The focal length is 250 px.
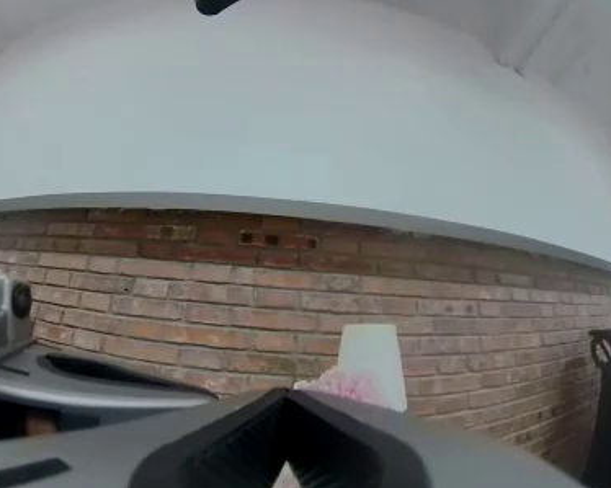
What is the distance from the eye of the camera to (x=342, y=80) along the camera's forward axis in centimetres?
81.3

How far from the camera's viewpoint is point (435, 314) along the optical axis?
0.68 metres

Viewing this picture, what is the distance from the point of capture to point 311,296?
653 mm

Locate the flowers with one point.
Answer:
(342, 384)

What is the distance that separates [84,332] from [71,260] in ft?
0.79

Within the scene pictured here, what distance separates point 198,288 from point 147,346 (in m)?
0.21

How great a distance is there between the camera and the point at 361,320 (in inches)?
25.38

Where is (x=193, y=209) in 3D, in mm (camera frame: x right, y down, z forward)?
(-332, -107, 698)

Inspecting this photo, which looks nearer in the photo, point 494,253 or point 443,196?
point 443,196

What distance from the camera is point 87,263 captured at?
600 mm

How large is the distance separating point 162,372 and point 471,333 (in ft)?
2.99

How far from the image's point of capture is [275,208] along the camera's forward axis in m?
0.64

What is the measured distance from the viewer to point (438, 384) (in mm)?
599

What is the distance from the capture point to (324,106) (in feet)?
2.44

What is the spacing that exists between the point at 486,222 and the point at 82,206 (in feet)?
4.07

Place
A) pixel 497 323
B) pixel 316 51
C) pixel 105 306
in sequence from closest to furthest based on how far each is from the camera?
pixel 105 306, pixel 497 323, pixel 316 51

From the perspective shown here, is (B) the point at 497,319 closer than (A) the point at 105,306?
No

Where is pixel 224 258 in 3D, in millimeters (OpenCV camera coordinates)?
(-224, 38, 661)
